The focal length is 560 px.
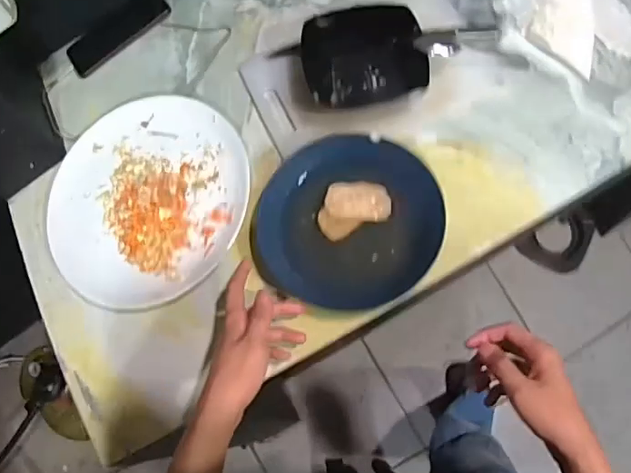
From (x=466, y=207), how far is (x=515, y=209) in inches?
2.24

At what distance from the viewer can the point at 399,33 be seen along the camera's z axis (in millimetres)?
642

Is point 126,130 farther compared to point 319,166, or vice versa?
point 126,130

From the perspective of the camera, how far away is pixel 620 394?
130.5 centimetres

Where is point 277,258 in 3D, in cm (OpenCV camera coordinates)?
(-4.2, 2.4, 62.5)

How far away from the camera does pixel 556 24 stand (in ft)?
2.162

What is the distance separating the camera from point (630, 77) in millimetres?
652

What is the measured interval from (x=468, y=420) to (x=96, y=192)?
750mm

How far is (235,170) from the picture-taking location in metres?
0.651

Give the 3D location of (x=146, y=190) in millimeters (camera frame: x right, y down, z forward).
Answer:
(-201, -56, 644)

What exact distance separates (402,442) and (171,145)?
1.054 meters

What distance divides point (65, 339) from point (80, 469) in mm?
980

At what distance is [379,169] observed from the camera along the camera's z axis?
0.613 meters

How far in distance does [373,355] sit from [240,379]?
104.5 centimetres

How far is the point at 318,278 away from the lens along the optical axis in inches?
24.38

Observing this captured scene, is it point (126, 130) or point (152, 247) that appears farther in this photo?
point (126, 130)

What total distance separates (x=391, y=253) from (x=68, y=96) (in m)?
0.527

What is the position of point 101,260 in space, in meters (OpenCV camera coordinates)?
(-0.258, 0.025, 0.639)

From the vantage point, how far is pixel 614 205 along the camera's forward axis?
1481mm

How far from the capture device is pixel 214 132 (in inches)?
26.42
